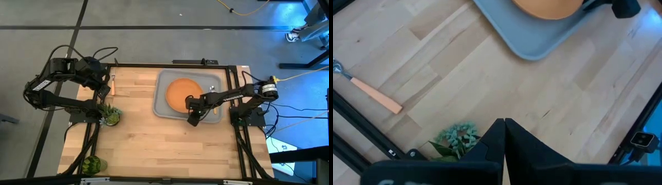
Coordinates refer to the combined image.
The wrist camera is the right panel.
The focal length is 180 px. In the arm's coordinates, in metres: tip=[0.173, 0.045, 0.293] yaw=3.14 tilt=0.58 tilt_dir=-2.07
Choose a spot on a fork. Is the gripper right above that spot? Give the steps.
Fork: at (352, 78)
Spot straight below the gripper: (450, 123)
Offset right in the image ≈ -0.195 m
Offset up in the image ≈ 0.088 m
Image right, in the arm's axes = (cos(yaw), sin(yaw)) = (cos(3.14), sin(3.14)) = (-1.000, 0.002)
Image up, in the arm's axes = (-sin(yaw), cos(yaw)) = (-0.002, -1.000)
Move = offset right × image right + offset up × image up = -0.195 × (-1.000, 0.002) + 0.088 × (-0.002, -1.000) = (0.195, -0.088) m
New position = tip + move = (0.173, 0.045) + (0.195, -0.088) = (0.368, -0.043) m
Distance to move = √(0.195² + (-0.088)²) = 0.214 m
Lined up (within 0.02 m)? 0.214 ≥ 0.02, so no
